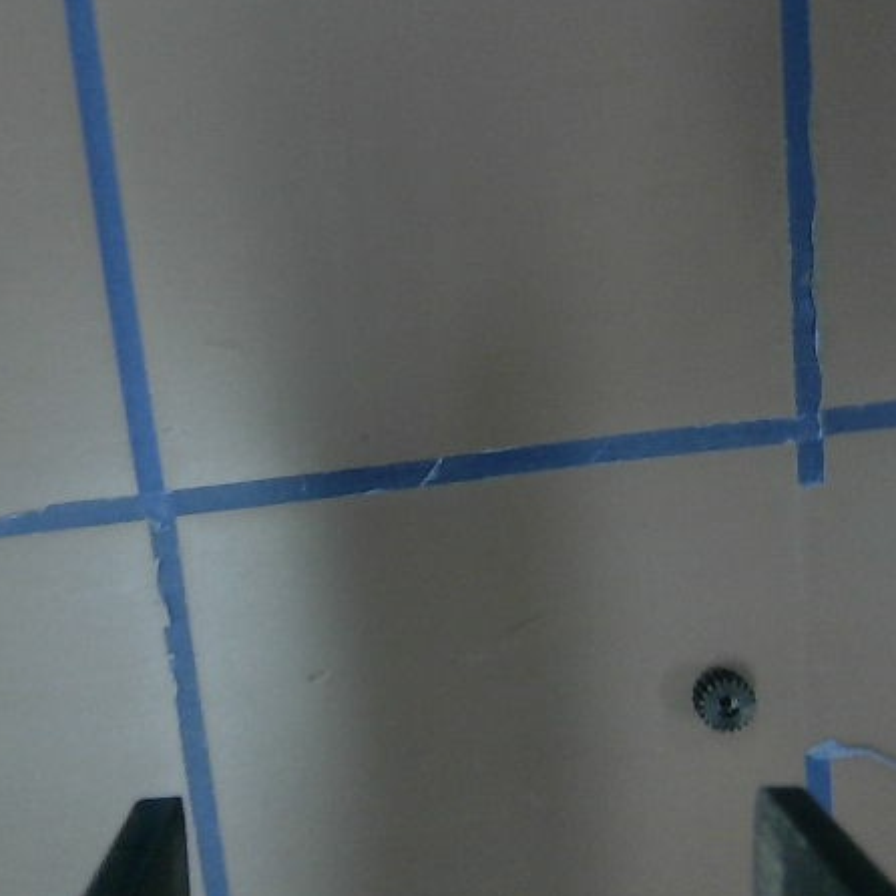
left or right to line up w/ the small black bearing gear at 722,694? right
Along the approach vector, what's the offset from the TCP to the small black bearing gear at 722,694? 0.194 m
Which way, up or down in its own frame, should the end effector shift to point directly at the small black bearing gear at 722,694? down
